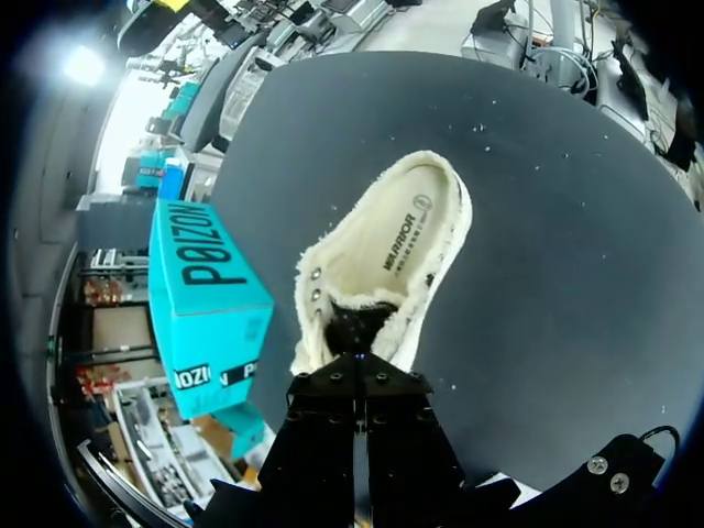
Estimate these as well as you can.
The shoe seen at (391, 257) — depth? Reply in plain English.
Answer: Measured from the camera, the shoe seen at (391, 257) is 19.5cm away.
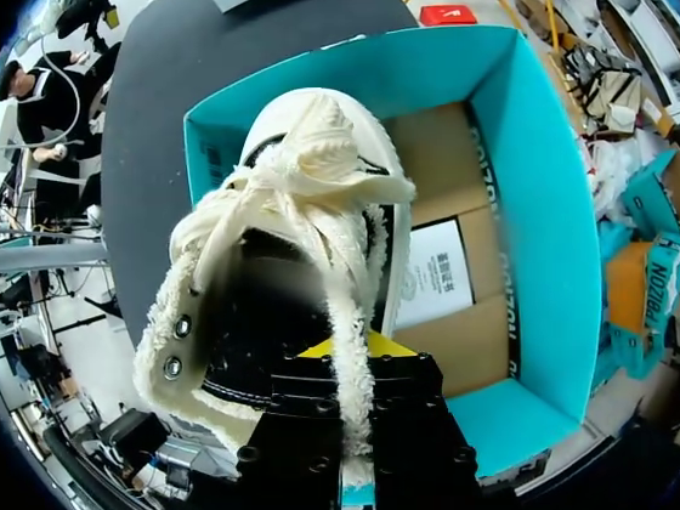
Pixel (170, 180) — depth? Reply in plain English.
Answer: Measured from the camera, pixel (170, 180) is 32.8cm away.
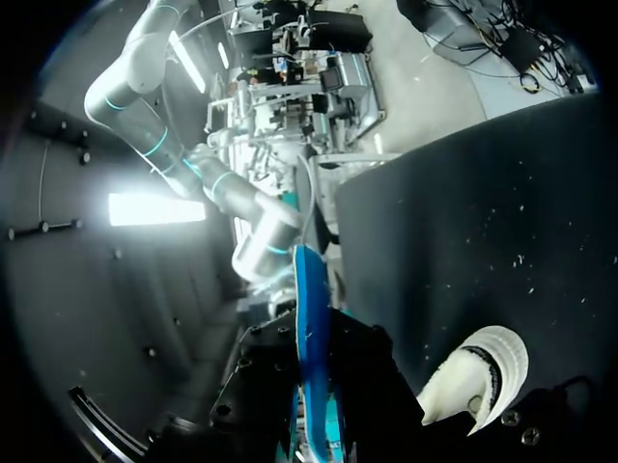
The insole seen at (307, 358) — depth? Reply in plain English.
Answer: Measured from the camera, the insole seen at (307, 358) is 7.2cm away.
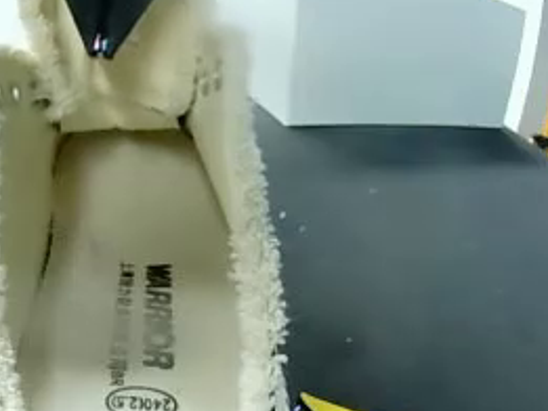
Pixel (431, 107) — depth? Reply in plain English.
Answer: Measured from the camera, pixel (431, 107) is 40.5cm away.
